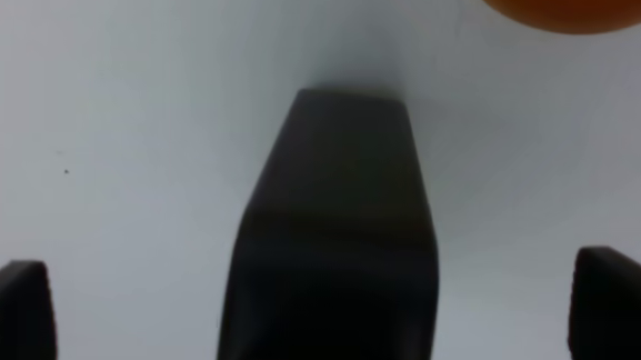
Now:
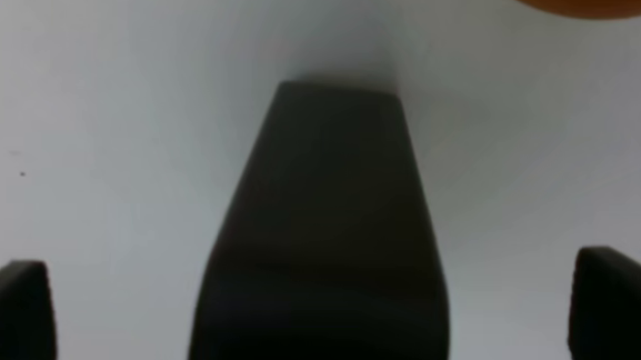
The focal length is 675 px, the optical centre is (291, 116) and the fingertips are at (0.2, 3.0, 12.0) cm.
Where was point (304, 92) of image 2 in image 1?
[320, 97]
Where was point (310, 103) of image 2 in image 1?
[325, 107]
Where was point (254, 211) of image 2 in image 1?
[277, 185]
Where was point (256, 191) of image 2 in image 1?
[277, 170]
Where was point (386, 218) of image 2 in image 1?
[387, 191]
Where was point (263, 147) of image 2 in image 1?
[283, 139]
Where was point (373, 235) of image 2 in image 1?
[376, 202]
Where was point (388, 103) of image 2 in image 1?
[395, 109]
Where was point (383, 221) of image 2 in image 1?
[385, 193]
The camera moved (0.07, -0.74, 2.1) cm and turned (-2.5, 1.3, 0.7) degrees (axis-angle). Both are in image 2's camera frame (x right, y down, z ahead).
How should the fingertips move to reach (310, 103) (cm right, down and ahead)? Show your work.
Same point in image 1: (325, 107)
Lens distortion: small
Without the rotation = (325, 107) rotated by (2.5, -1.3, -0.7) degrees = (309, 77)
Shift in y = 77 - 103 = -26 px
Pixels from centre = 77 - 116 = -39 px
Depth = (focal length * move down - pixels from centre * move ahead) / shift = (675 * (-0.74) - (-39) * 2.1) / (-26) = (-499.5 - (-81.9)) / (-26) = -417.6 / (-26) = 16.1 cm
Right of the camera = (x - centre x) * depth / focal length = (310 - 291) * 16.1 / 675 = 0.5 cm
Down from the camera = (y - centre y) * depth / focal length = (103 - 116) * 16.1 / 675 = -0.3 cm
Offset = (right, down, depth) - fingertips = (0.5, -0.3, 16.1) - (0.2, 3.0, 12.0) = (0.3, -3.3, 4.1) cm
Between the fingers? no
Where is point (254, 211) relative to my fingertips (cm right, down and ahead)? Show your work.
Same point in image 1: (277, 185)
Lens distortion: small
Without the rotation = (277, 185) rotated by (2.5, -1.3, -0.7) degrees = (262, 156)
Shift in y = 156 - 211 = -55 px
Pixels from centre = 156 - 116 = 40 px
Depth = (focal length * move down - pixels from centre * move ahead) / shift = (675 * (-0.74) - 40 * 2.1) / (-55) = (-499.5 - 84) / (-55) = -583.5 / (-55) = 10.6 cm
Right of the camera = (x - centre x) * depth / focal length = (254 - 291) * 10.6 / 675 = -0.6 cm
Down from the camera = (y - centre y) * depth / focal length = (211 - 116) * 10.6 / 675 = 1.5 cm
Offset = (right, down, depth) - fingertips = (-0.6, 1.5, 10.6) - (0.2, 3.0, 12.0) = (-0.8, -1.5, -1.4) cm
Between the fingers? no
